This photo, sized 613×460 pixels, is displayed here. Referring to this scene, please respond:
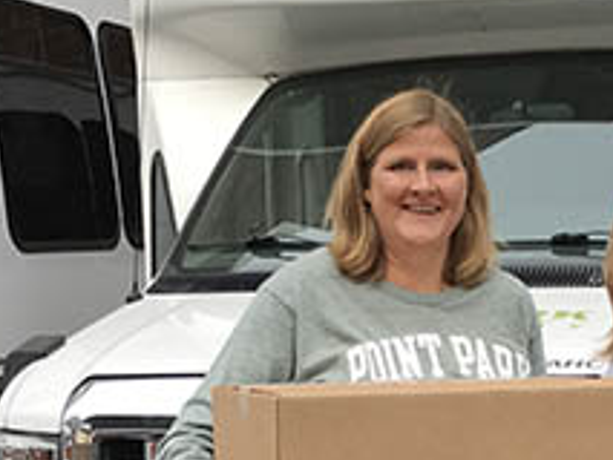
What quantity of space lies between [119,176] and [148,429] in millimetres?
3664

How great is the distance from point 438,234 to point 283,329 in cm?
31

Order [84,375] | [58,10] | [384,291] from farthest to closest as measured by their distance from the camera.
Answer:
[58,10]
[84,375]
[384,291]

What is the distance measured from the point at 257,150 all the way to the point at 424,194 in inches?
76.6

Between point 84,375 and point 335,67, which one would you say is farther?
point 335,67

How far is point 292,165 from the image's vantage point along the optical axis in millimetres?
4229

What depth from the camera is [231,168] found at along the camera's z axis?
14.1ft

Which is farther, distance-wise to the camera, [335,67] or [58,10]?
[58,10]

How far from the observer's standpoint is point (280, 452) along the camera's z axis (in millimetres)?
1881

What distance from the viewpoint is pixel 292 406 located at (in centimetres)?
186

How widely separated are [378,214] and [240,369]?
0.35 m

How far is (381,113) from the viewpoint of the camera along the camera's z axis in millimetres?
2434

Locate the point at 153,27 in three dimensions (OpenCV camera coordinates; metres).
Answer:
(-0.44, -0.60, 4.38)

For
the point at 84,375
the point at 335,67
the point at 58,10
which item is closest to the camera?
the point at 84,375

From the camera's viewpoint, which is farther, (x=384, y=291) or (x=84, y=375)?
(x=84, y=375)

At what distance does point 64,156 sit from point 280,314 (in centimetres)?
421

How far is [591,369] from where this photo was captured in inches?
121

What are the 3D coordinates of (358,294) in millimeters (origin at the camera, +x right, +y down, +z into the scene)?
(89, 110, 2442)

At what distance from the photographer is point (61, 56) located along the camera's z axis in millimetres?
6528

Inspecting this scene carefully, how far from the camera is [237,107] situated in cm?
450

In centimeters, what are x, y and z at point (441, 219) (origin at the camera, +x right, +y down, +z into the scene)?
(23, -2, 240)

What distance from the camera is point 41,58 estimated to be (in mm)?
6356

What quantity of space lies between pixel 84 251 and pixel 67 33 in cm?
97
